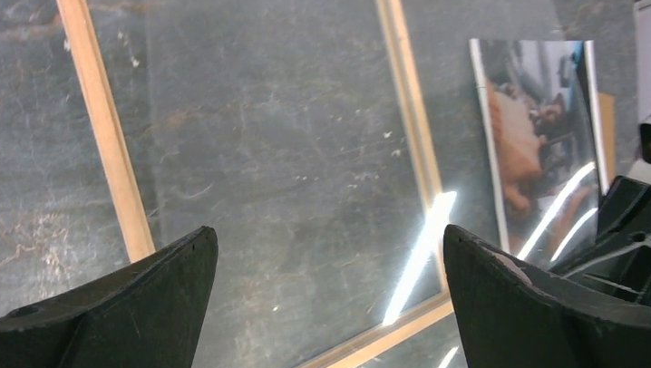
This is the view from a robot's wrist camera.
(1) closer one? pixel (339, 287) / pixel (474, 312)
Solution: Pixel (474, 312)
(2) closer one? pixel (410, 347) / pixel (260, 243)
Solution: Pixel (260, 243)
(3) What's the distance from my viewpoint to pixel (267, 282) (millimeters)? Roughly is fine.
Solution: 380 mm
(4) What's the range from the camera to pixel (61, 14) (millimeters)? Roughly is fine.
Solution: 312 mm
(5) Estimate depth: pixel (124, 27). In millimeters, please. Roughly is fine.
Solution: 333 mm
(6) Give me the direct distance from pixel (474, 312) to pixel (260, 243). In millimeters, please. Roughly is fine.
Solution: 286 mm
